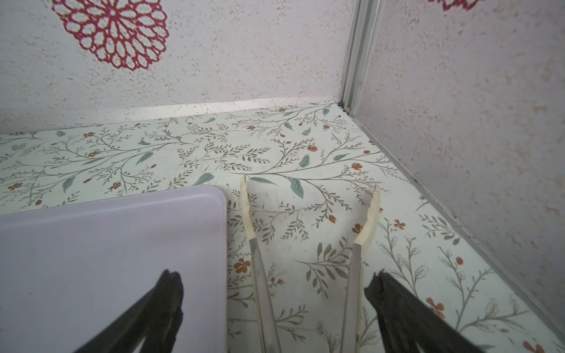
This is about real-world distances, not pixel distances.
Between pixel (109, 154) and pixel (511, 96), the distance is 53.8 cm.
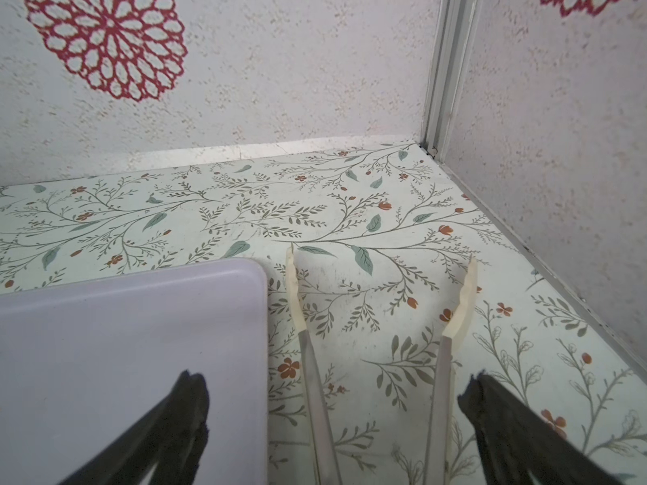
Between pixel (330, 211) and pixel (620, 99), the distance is 27.9 cm.
